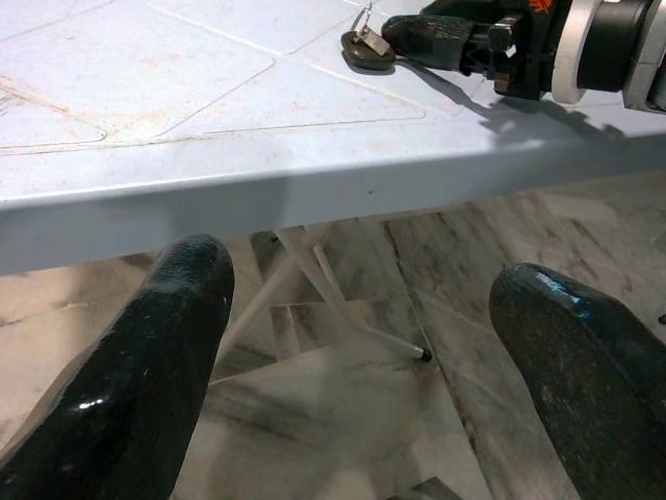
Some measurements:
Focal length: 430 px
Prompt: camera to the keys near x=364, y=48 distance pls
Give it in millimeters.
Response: 262

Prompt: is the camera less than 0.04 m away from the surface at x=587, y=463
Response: no

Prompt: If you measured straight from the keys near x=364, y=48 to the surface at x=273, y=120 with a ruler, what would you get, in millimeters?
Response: 89

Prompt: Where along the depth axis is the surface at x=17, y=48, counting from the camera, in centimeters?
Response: 21.8

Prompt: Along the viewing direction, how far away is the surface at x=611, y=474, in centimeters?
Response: 6.4

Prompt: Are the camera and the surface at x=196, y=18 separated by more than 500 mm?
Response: no

